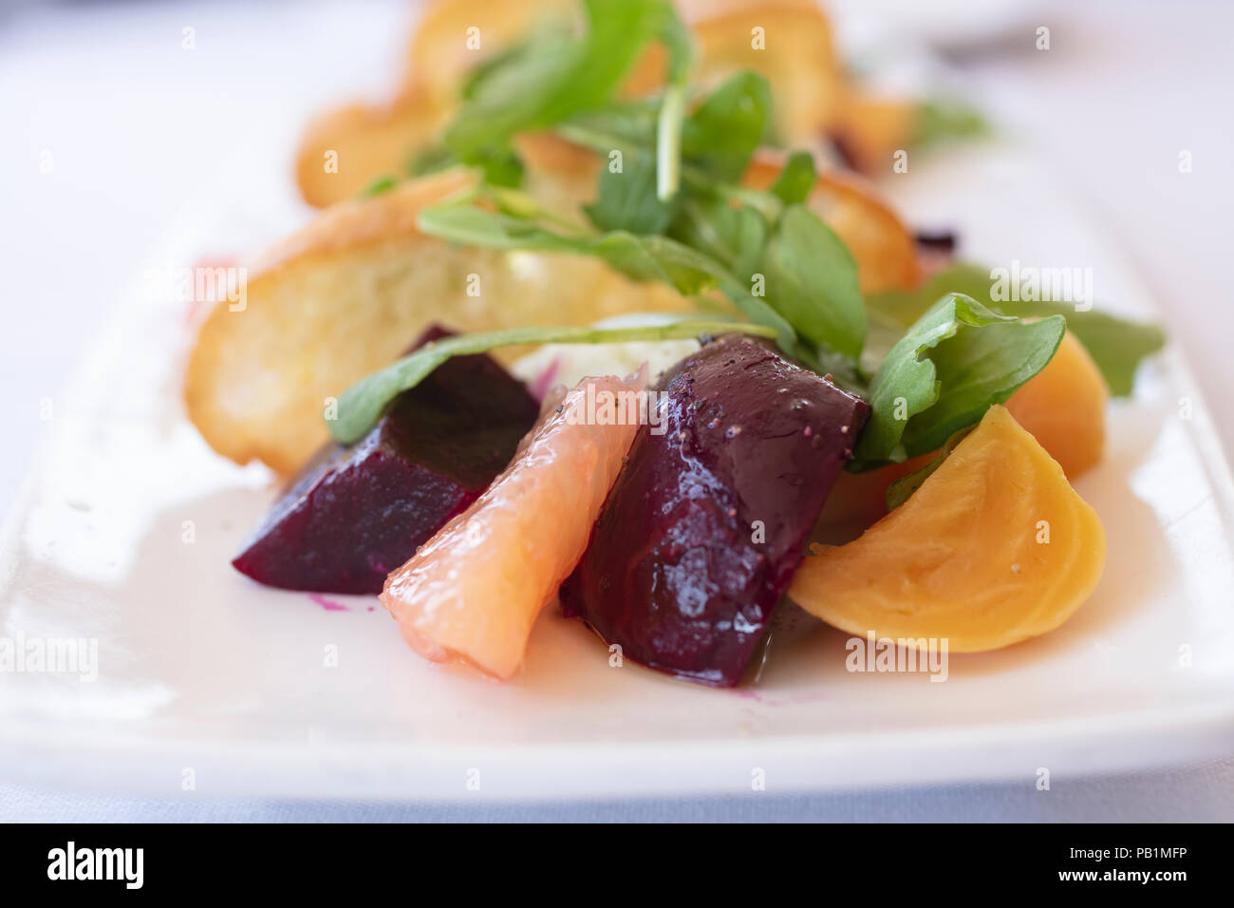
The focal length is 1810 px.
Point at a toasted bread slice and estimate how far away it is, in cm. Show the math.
Position in the image: (369, 314)
Edge pixels: (188, 381), (669, 288)
Apparent span = √((669 − 188)² + (381 − 288)²) = 490 px
True span ≈ 8.0 cm
Distance = focal length × true span ÷ apparent span = 1810 × 8.0 ÷ 490 = 29.6 cm
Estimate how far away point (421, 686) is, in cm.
22.3
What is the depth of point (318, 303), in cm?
29.4
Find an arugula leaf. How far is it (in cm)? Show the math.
Position in the image: (439, 351)
Edge pixels: (340, 399), (769, 329)
Apparent span = √((769 − 340)² + (399 − 329)²) = 435 px
True span ≈ 6.1 cm
Distance = focal length × true span ÷ apparent span = 1810 × 6.1 ÷ 435 = 25.4 cm
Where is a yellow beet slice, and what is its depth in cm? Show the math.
Position in the image: (966, 553)
Edge pixels: (811, 612), (1087, 505)
Apparent span = √((1087 − 811)² + (612 − 505)²) = 296 px
True span ≈ 3.7 cm
Distance = focal length × true span ÷ apparent span = 1810 × 3.7 ÷ 296 = 22.6 cm
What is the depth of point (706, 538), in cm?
22.1
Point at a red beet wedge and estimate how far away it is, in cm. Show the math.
Position in the image: (714, 510)
Edge pixels: (637, 661), (790, 365)
Apparent span = √((790 − 637)² + (661 − 365)²) = 333 px
True span ≈ 4.1 cm
Distance = focal length × true span ÷ apparent span = 1810 × 4.1 ÷ 333 = 22.3 cm
